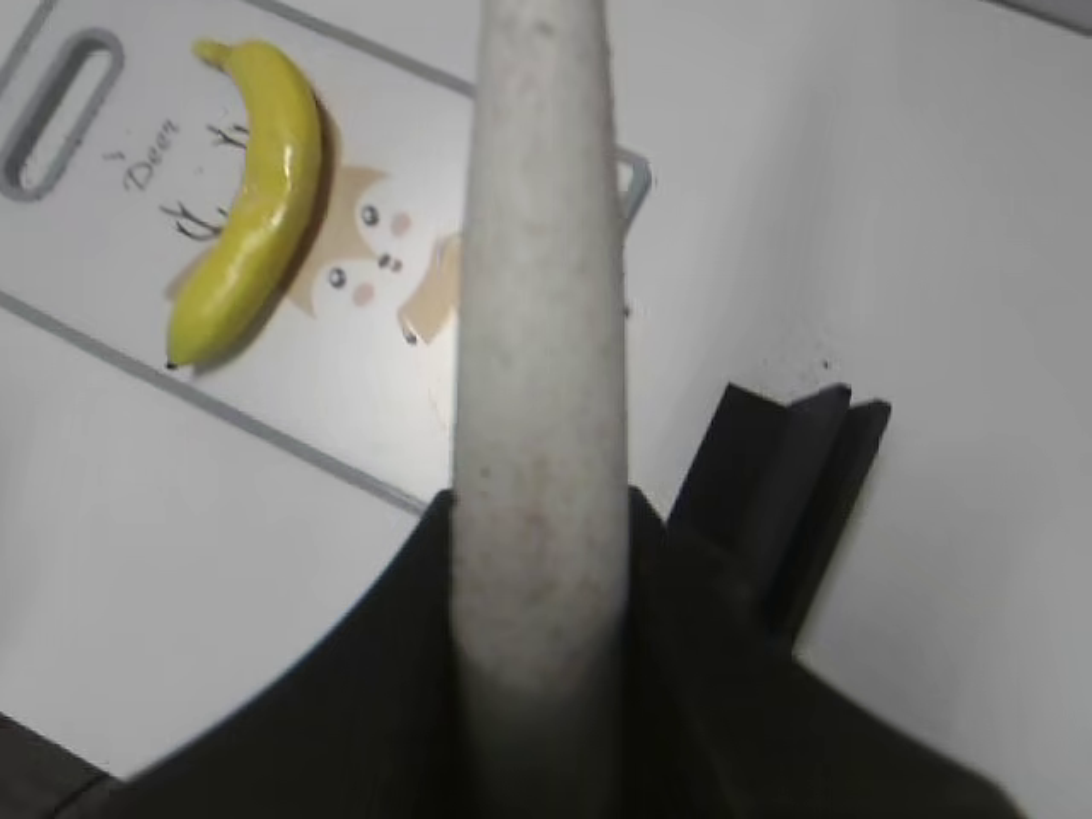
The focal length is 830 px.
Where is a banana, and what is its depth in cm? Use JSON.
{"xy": [248, 207], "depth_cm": 42.4}
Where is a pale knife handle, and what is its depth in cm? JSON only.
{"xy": [533, 258], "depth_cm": 8.0}
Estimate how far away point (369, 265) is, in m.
0.447
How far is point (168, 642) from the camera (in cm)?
44.1
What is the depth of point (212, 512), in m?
0.446
